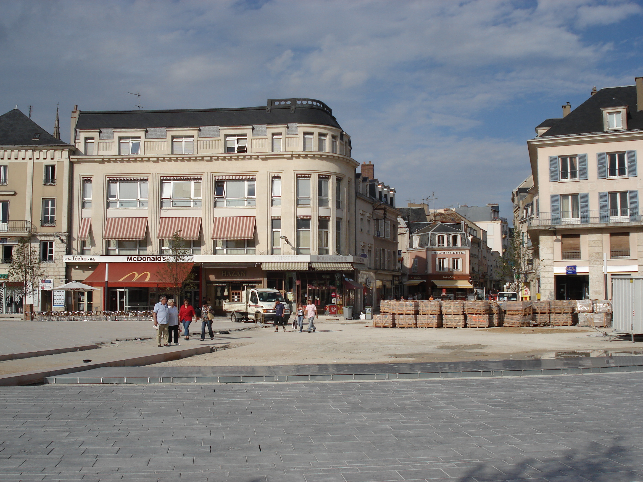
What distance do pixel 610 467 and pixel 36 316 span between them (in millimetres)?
34962

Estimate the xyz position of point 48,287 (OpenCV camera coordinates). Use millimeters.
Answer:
(-19657, 3327, 40281)

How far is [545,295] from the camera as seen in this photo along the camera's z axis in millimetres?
39188

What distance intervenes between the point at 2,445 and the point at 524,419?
20.7 feet

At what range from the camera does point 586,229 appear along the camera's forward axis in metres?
39.1

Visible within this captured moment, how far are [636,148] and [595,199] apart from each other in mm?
4461

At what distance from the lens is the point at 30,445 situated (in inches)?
241

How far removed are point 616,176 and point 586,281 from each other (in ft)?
25.1

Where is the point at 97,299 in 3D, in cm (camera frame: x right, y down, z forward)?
(-1679, 442, 4191)

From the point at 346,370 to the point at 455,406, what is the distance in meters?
3.72

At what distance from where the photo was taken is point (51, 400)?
8875 mm

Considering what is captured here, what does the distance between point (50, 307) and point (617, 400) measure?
138 feet

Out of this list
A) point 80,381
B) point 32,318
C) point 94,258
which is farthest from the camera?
point 94,258

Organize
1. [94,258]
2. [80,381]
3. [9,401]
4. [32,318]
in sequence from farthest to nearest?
[94,258]
[32,318]
[80,381]
[9,401]

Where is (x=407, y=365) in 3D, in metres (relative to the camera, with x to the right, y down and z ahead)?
(1.91, 2.78, 12.50)

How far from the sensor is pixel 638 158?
38.8m

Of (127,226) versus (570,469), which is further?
(127,226)

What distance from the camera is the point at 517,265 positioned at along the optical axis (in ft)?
161

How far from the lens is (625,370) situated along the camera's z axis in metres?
12.1

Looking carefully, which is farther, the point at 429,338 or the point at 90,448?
the point at 429,338

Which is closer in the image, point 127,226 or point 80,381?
point 80,381

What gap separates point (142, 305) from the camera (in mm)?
42312

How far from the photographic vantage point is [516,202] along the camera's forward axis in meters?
78.0
